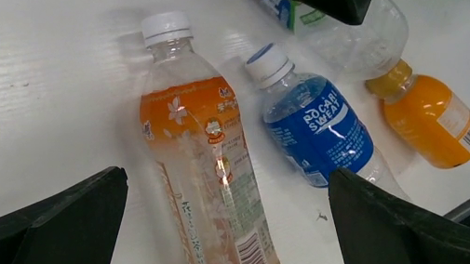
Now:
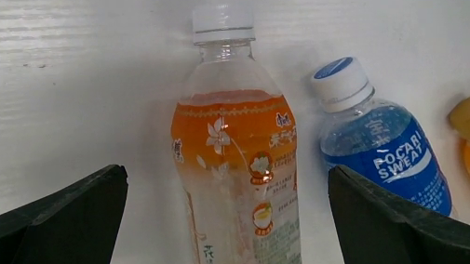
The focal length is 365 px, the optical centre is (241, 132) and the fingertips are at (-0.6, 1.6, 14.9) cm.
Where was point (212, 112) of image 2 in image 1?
[169, 94]
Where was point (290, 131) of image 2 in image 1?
[232, 101]
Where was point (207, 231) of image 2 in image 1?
[181, 190]
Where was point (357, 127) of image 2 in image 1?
[288, 98]
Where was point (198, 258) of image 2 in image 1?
[179, 216]
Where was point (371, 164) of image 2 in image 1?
[303, 121]
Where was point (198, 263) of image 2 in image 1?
[179, 220]
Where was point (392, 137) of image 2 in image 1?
[313, 97]
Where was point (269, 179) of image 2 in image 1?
[222, 138]
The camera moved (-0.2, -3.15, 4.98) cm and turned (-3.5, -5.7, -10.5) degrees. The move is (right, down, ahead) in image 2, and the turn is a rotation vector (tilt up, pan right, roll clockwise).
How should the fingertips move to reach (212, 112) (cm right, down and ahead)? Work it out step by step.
Same point in image 1: (169, 94)
Lens distortion: small
With the camera's turn undone = (169, 94) rotated by (3.5, 5.7, 10.5) degrees = (216, 63)
Parallax in y = 63 - 112 = -49 px
Pixels from centre = 63 - 132 = -69 px
Depth = (focal length × move down - pixels from centre × move ahead) / parallax = (365 × (-3.15) - (-69) × 4.98) / (-49) = (-1149.75 - (-343.62)) / (-49) = -806.13 / (-49) = 16.5 cm
Right of the camera = (x - centre x) × depth / focal length = (212 - 241) × 16.5 / 365 = -1.3 cm
Down from the camera = (y - centre y) × depth / focal length = (112 - 132) × 16.5 / 365 = -0.9 cm
Offset = (right, down, depth) - fingertips = (-1.3, -0.9, 16.5) - (-0.6, 1.6, 14.9) = (-0.7, -2.5, 1.6) cm
If I closed now, would that point be between the fingertips? no
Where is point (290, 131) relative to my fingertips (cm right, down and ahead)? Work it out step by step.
Same point in image 1: (232, 101)
Lens distortion: small
With the camera's turn undone = (232, 101) rotated by (3.5, 5.7, 10.5) degrees = (276, 81)
Parallax in y = 81 - 131 = -50 px
Pixels from centre = 81 - 132 = -51 px
Depth = (focal length × move down - pixels from centre × move ahead) / parallax = (365 × (-3.15) - (-51) × 4.98) / (-50) = (-1149.75 - (-253.98)) / (-50) = -895.77 / (-50) = 17.9 cm
Right of the camera = (x - centre x) × depth / focal length = (290 - 241) × 17.9 / 365 = 2.4 cm
Down from the camera = (y - centre y) × depth / focal length = (131 - 132) × 17.9 / 365 = 0.0 cm
Offset = (right, down, depth) - fingertips = (2.4, 0.0, 17.9) - (-0.6, 1.6, 14.9) = (3.0, -1.6, 3.0) cm
If I closed now, would that point be between the fingertips? no
